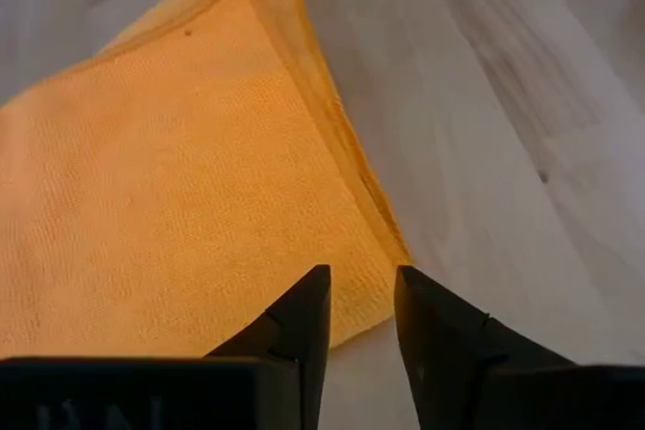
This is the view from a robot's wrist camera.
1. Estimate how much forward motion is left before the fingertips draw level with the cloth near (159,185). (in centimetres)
about 6.7 centimetres
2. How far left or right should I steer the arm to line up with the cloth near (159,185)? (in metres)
left: 0.084 metres
